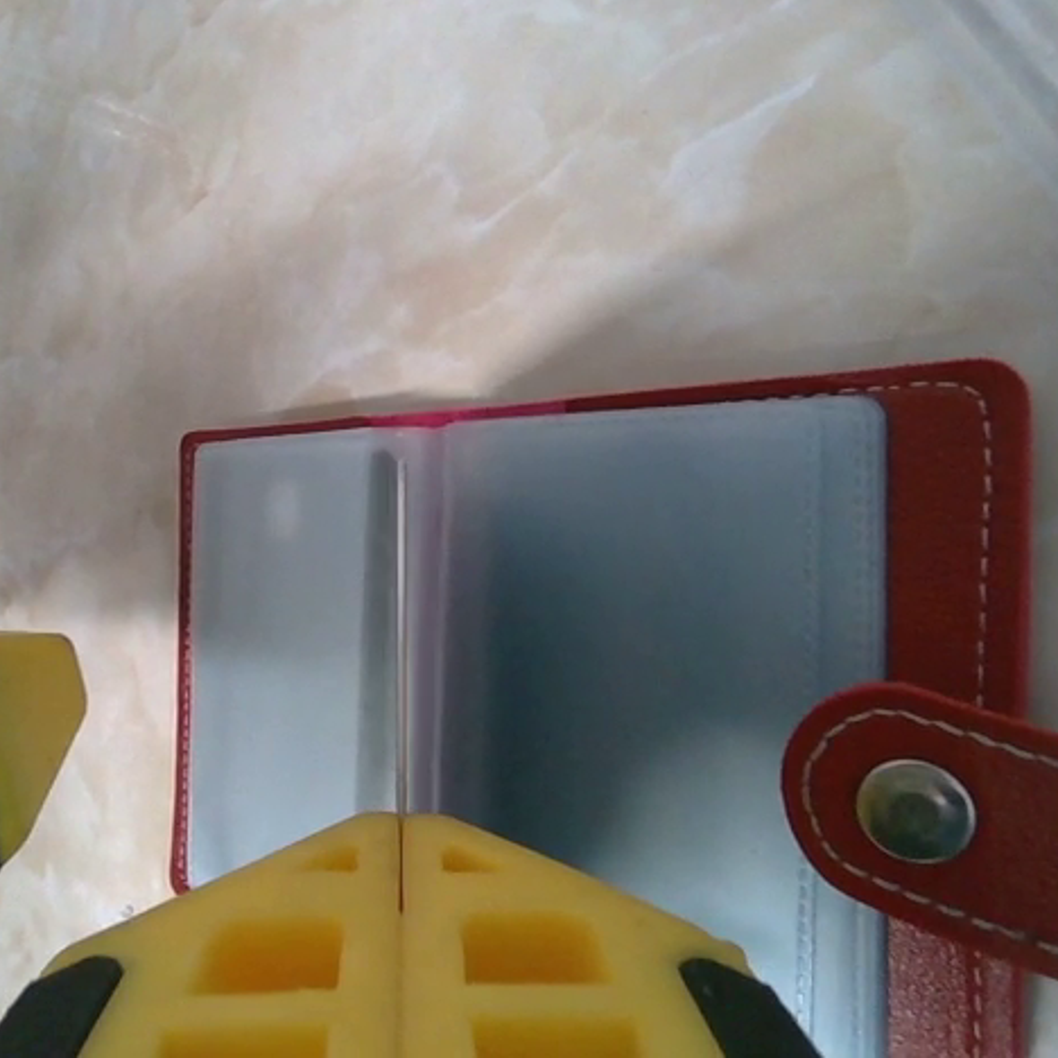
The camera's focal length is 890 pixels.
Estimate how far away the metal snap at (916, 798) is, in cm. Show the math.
Actual size ≈ 1.0 cm
Edge pixels: (916, 760), (916, 862)
Size in the image = 862 − 760 = 102 px
Distance from the camera = focal length × actual size ÷ size in the image = 890 × 1.0 ÷ 102 = 8.7 cm
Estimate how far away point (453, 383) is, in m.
0.155
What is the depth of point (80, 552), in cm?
24.7
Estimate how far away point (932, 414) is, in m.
0.100
